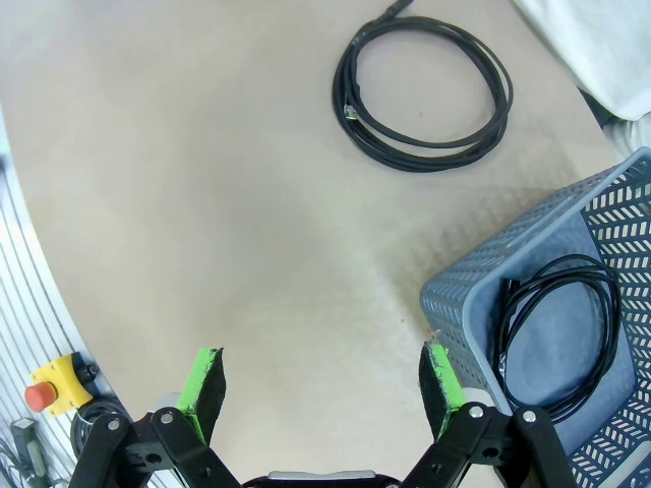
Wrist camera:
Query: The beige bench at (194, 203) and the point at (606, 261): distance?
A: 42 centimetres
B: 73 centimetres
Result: A
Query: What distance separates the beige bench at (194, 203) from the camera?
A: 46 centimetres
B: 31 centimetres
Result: B
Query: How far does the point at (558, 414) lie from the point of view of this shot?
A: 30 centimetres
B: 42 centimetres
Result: A
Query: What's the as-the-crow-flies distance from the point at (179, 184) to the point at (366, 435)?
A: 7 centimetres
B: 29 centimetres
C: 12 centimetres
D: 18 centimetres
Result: B
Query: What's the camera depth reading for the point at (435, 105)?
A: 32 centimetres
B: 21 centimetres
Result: A
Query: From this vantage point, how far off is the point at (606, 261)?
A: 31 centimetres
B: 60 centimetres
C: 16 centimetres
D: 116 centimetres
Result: A
